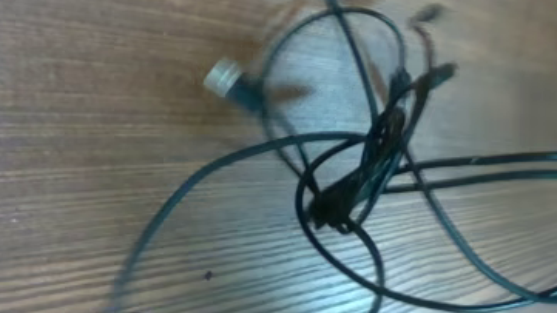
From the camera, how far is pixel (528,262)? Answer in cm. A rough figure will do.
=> Around 53 centimetres.
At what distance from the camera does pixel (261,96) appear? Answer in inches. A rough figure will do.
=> Around 11 inches.
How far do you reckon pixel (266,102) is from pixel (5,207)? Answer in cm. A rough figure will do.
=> Around 14 centimetres.
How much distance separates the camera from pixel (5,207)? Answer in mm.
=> Around 235 millimetres.
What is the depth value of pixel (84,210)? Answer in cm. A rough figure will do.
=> Around 25 centimetres.
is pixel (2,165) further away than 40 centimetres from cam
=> No.
